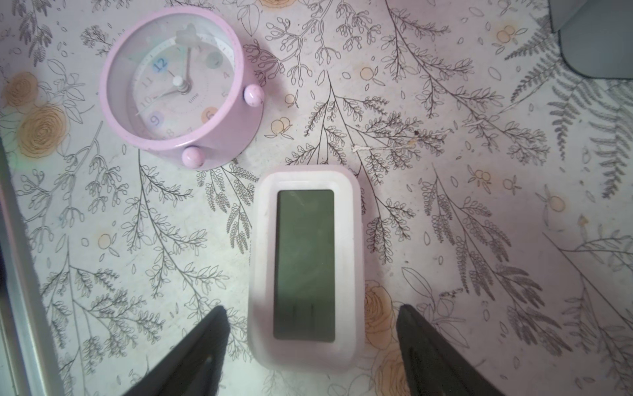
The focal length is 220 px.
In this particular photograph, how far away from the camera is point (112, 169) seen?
6.02 inches

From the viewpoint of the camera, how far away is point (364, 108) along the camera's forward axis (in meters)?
0.147

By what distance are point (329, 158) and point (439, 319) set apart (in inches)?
4.20

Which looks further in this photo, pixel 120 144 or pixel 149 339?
pixel 120 144

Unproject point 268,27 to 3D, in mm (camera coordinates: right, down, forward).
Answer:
(-32, -114, 163)

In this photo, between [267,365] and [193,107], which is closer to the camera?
[267,365]

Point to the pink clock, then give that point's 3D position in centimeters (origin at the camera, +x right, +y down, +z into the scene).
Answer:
[178,86], at (-7.7, -5.8, 12.7)

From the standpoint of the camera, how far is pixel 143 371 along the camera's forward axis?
13.0cm

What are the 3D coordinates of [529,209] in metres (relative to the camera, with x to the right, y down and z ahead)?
(0.126, 0.008, 0.129)

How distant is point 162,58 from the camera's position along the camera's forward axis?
0.448ft

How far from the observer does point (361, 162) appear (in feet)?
0.462

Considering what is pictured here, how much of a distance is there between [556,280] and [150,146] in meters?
0.228

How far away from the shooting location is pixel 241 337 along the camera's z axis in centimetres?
12.9

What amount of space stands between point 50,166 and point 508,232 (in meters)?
0.302

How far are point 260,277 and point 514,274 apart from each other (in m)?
0.139

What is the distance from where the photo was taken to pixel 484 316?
0.399ft

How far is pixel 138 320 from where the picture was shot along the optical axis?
0.135 metres

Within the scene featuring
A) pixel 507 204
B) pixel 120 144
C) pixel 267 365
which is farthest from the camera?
pixel 120 144
